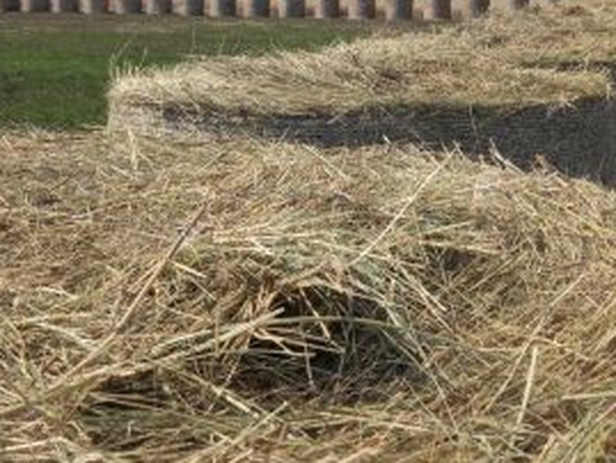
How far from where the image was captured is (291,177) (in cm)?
367

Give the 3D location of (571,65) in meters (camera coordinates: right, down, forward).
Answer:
(1.89, -1.19, 8.12)

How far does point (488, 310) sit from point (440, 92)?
3592 mm

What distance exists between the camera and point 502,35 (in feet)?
34.0

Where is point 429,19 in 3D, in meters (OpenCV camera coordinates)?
(5.17, -9.01, 48.35)

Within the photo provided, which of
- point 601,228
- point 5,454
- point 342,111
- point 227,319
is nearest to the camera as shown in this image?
point 5,454

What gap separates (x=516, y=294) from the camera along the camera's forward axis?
2.90 meters

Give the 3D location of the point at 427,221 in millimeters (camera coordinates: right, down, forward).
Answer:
(327, -29, 3162)

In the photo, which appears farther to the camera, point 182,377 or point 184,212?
point 184,212

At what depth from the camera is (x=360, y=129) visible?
5.74m

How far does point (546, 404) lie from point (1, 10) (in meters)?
52.2

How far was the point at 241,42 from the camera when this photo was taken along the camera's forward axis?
96.8 ft

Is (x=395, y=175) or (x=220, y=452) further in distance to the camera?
(x=395, y=175)

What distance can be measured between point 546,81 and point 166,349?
197 inches

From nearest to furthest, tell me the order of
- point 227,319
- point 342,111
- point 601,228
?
point 227,319, point 601,228, point 342,111

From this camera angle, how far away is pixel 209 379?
237 centimetres

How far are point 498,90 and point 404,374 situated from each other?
13.8 ft

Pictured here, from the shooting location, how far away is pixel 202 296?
2567 mm

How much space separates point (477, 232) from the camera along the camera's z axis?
124 inches

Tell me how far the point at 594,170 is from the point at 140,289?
15.9 ft

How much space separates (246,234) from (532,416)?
874mm

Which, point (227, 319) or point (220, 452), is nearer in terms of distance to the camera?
point (220, 452)

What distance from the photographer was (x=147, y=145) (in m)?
4.59
